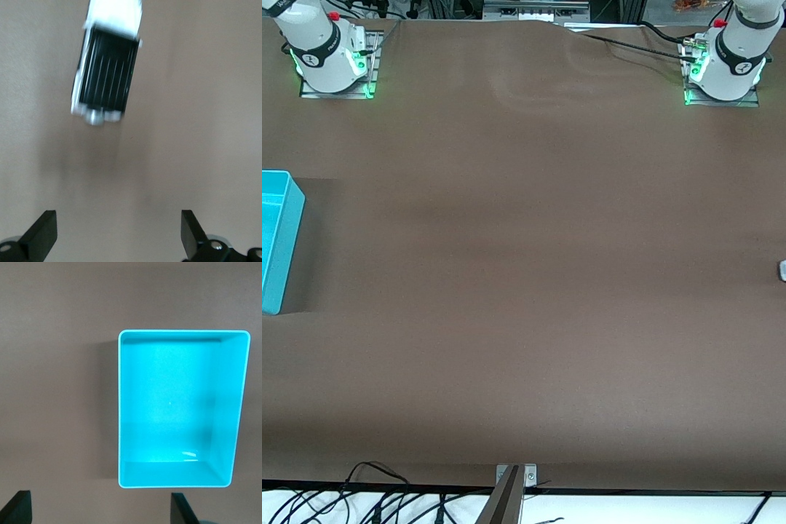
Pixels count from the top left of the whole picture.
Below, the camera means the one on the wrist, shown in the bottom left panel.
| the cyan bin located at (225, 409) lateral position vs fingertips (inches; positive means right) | 9 |
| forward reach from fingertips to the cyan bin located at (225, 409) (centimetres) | 31 |
